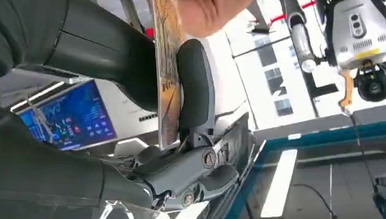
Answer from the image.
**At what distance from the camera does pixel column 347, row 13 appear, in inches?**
~57.2 inches

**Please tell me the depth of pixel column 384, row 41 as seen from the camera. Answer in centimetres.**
~140.7 centimetres

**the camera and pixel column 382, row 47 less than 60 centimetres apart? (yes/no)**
No

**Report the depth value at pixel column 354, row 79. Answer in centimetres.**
~162.5 centimetres

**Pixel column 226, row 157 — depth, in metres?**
~3.002 metres

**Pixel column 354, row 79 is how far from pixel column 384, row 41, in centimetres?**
~27.7 centimetres

